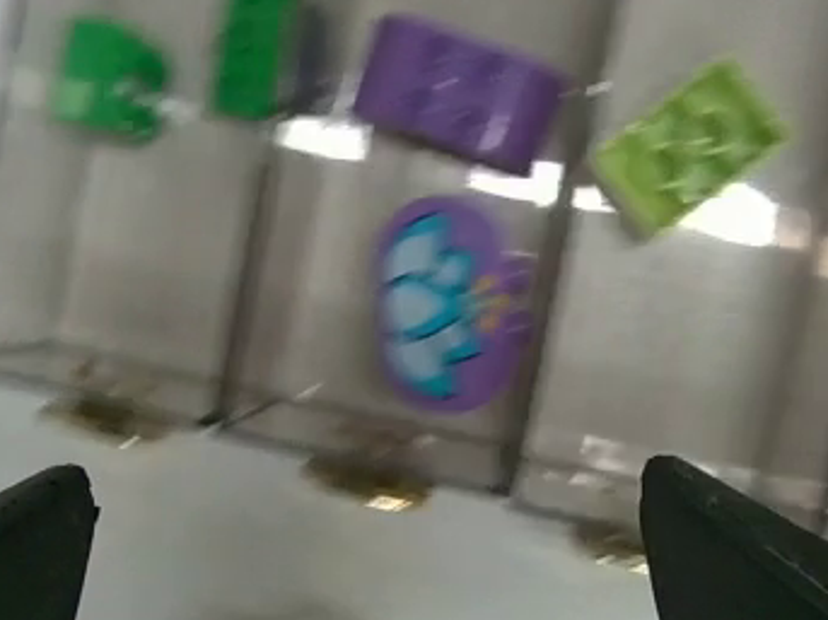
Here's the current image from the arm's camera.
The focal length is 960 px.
Q: Would you say the green lego at <674, 158> is narrower than 6.9 cm?
[A] No
[B] Yes
A: [B]
Q: Is the purple lego at <476, 100> narrow enough to fit between gripper fingers opened all the way to 2.3 cm?
[A] Yes
[B] No
A: [B]
Q: For the purple lego at <476, 100>, the stationary target, which direction must the green lego at <674, 158> be moved horizontally in the image?
[A] right
[B] left
A: [B]
